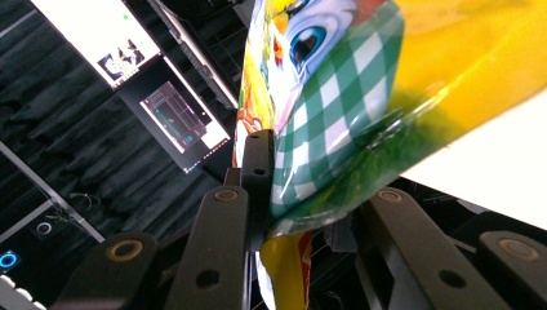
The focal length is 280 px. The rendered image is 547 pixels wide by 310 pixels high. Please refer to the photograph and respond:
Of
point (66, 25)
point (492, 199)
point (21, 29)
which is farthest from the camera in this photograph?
point (21, 29)

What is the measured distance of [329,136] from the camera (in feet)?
0.218

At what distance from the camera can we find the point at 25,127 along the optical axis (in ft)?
6.593

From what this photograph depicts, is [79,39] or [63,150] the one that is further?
[63,150]

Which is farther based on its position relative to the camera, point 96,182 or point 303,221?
point 96,182

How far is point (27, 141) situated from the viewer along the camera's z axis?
201.8 cm

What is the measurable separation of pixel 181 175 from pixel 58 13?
1.271 m

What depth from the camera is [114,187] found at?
7.072 feet

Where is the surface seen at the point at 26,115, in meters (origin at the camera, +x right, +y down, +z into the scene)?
(-1.777, -0.282, 2.005)

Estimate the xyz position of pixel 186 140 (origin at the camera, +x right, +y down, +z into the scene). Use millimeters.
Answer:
(-547, -92, 1789)

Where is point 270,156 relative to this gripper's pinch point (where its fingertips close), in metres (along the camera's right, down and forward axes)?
(-0.011, -0.006, -0.012)

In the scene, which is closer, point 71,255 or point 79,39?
point 79,39

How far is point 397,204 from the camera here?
0.247ft

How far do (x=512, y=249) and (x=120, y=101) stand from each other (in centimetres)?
238.2

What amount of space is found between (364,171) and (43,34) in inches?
104.16

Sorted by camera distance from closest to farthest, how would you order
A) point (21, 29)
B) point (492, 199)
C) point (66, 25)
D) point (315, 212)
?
1. point (315, 212)
2. point (492, 199)
3. point (66, 25)
4. point (21, 29)

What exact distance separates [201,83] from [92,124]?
0.965m

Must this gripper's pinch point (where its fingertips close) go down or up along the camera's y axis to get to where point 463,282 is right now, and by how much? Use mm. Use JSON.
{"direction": "down", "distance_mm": 17}

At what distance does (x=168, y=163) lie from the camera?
2.196 metres

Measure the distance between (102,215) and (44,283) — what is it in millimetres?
635

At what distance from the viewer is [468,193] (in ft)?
1.318

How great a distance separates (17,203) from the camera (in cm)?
200.8

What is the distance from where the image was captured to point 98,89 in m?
2.061

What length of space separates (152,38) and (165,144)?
0.656m

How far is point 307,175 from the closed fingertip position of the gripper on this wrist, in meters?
0.041

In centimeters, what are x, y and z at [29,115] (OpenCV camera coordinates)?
(-176.1, -28.3, 200.8)

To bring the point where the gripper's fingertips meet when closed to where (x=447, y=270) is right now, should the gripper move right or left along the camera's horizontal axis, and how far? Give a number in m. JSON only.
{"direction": "right", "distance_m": 0.023}
